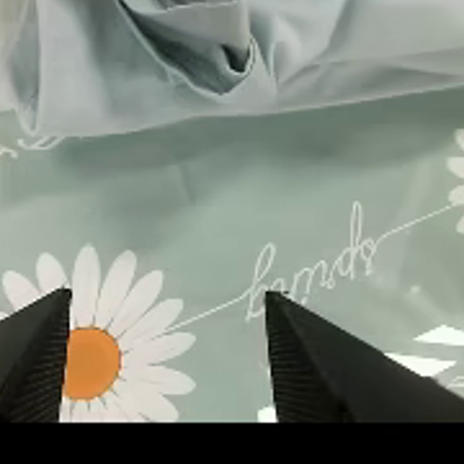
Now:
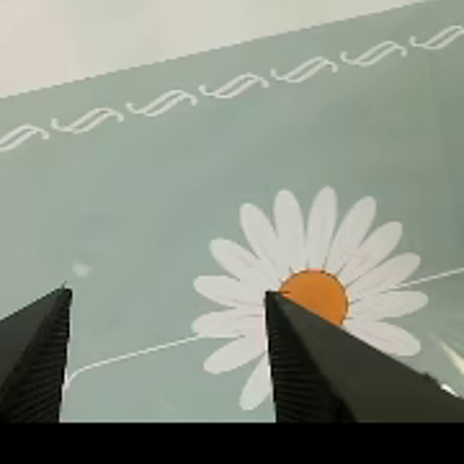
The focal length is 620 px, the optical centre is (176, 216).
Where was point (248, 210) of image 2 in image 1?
[11, 276]
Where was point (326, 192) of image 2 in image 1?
[86, 250]
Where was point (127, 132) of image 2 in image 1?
out of view
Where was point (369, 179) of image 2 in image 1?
[127, 233]
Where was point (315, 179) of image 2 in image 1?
[75, 239]
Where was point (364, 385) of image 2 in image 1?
on the gripper
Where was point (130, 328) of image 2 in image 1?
out of view
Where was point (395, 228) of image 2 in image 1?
[157, 276]
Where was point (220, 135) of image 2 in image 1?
out of view
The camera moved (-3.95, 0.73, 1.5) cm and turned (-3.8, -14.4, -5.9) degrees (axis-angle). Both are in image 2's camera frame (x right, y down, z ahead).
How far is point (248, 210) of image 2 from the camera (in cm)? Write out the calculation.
In image 1: (11, 276)
Lens distortion: small
With the camera's turn undone = (11, 276) rotated by (3.8, 14.4, 5.9) degrees = (168, 224)
Disparity in x = 168 - 248 = -80 px
Pixels from centre = 168 - 176 = -8 px
Depth = (focal length * move right - pixels from centre * move ahead) / disparity = (620 * (-3.95) - (-8) * 1.5) / (-80) = (-2449 - (-12)) / (-80) = -2437 / (-80) = 30.5 cm
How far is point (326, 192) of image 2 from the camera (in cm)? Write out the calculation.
In image 1: (86, 250)
Lens distortion: small
With the camera's turn undone = (86, 250) rotated by (3.8, 14.4, 5.9) degrees = (242, 207)
Disparity in x = 242 - 326 = -84 px
Pixels from centre = 242 - 176 = 66 px
Depth = (focal length * move right - pixels from centre * move ahead) / disparity = (620 * (-3.95) - 66 * 1.5) / (-84) = (-2449 - 99) / (-84) = -2548 / (-84) = 30.3 cm
